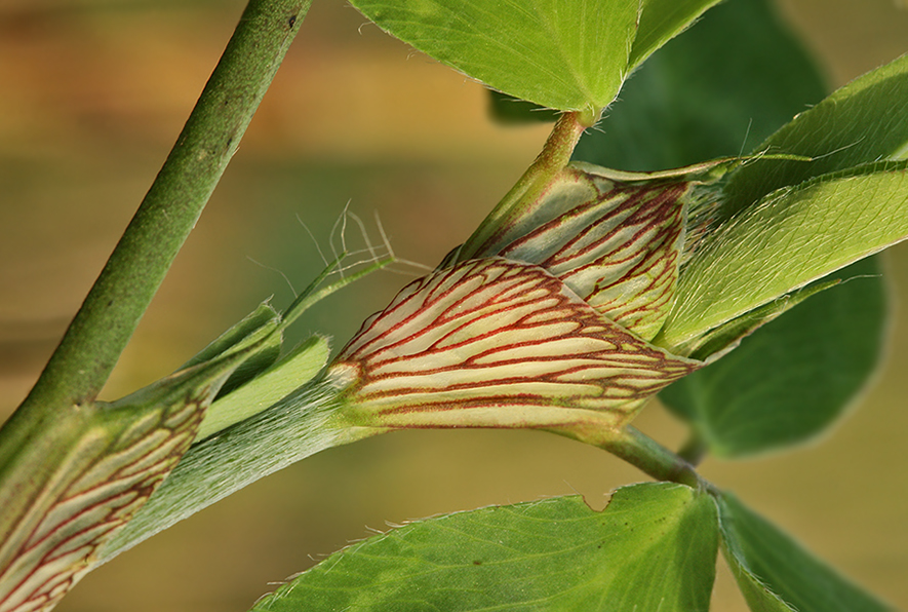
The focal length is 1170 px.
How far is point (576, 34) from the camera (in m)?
0.035
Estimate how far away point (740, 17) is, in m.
0.056
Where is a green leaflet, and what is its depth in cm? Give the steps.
Pixel: (789, 371)
Edge pixels: (701, 436), (885, 299)
Apparent size = √((885 − 701)² + (436 − 299)²) = 229 px
Real size ≈ 1.1 cm
Distance from the camera = focal length × real size / apparent size = 1170 × 1.1 / 229 = 5.6 cm
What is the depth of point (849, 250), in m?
0.036
